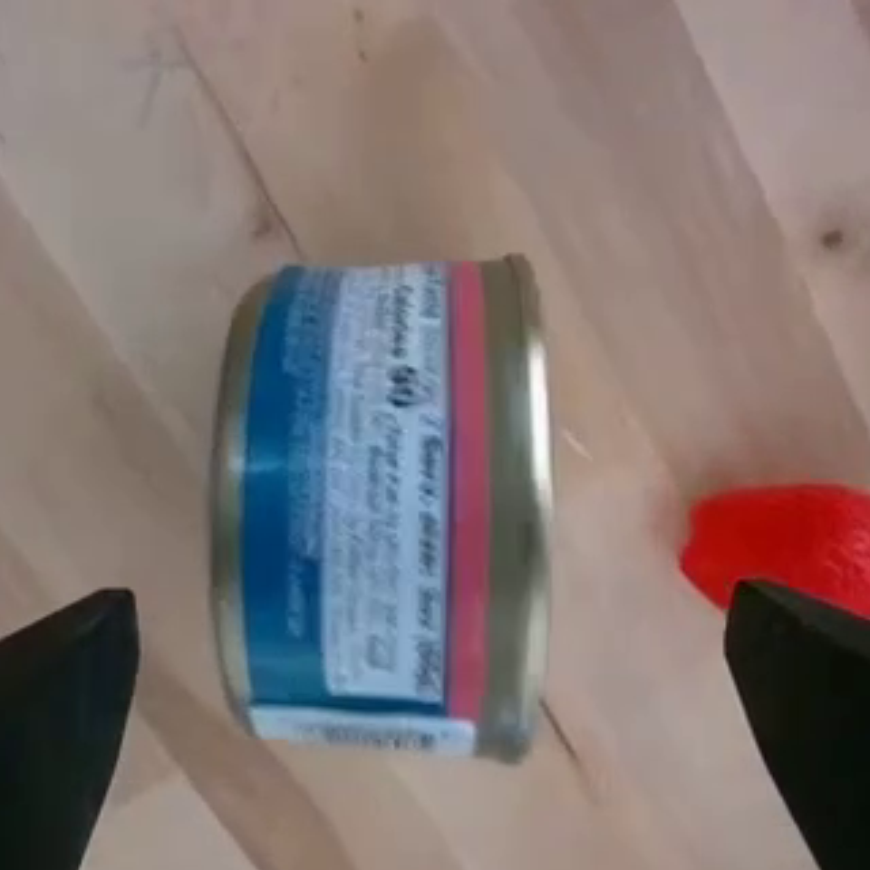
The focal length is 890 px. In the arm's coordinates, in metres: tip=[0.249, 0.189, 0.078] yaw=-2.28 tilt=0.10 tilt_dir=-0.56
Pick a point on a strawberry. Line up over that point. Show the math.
Strawberry: at (806, 539)
Where the gripper would land: (451, 608)
Offset right in the picture ≈ 0.074 m
Offset up in the picture ≈ -0.010 m (as if seen from straight overhead; perspective puts the point's pixel above the landing spot)
Picture right, in the arm's axes = (cos(yaw), sin(yaw)) = (cos(-2.28), sin(-2.28)) = (-0.651, -0.759)
Picture up, in the arm's axes = (-sin(yaw), cos(yaw)) = (0.759, -0.651)
Move = offset right × picture right + offset up × picture up = 0.074 × (-0.651, -0.759) + (-0.010) × (0.759, -0.651) = (-0.056, -0.050) m
Goal = tip + move = (0.249, 0.189) + (-0.056, -0.050) = (0.193, 0.139) m
Distance to move = √((-0.056)² + (-0.050)²) = 0.075 m
Lined up already (within 0.02 m)? 0.075 ≥ 0.02, so no
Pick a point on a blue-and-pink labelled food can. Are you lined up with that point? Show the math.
Blue-and-pink labelled food can: at (384, 406)
Where the gripper would land: (451, 608)
Offset right in the picture ≈ -0.009 m
Offset up in the picture ≈ 0.025 m
Picture right, in the arm's axes = (cos(yaw), sin(yaw)) = (cos(-2.28), sin(-2.28)) = (-0.651, -0.759)
Picture up, in the arm's axes = (-sin(yaw), cos(yaw)) = (0.759, -0.651)
Move = offset right × picture right + offset up × picture up = -0.009 × (-0.651, -0.759) + 0.025 × (0.759, -0.651) = (0.025, -0.009) m
Goal = tip + move = (0.249, 0.189) + (0.025, -0.009) = (0.274, 0.180) m
Distance to move = √(0.025² + (-0.009)²) = 0.027 m
Lined up (within 0.02 m)? 0.027 ≥ 0.02, so no
